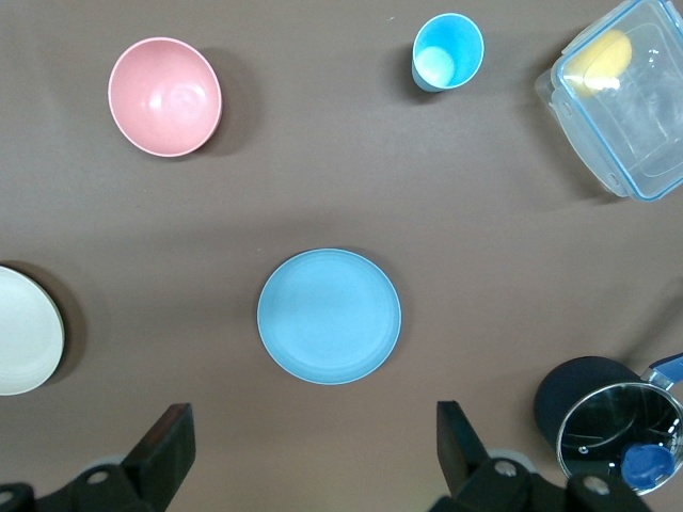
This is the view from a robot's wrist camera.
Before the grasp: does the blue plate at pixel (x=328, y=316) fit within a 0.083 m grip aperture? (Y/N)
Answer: N.
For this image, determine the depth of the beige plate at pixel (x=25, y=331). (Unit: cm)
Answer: 59 cm.
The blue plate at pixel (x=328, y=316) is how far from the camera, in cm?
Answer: 59 cm.
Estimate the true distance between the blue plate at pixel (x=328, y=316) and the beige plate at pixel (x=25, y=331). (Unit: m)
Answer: 0.44 m.
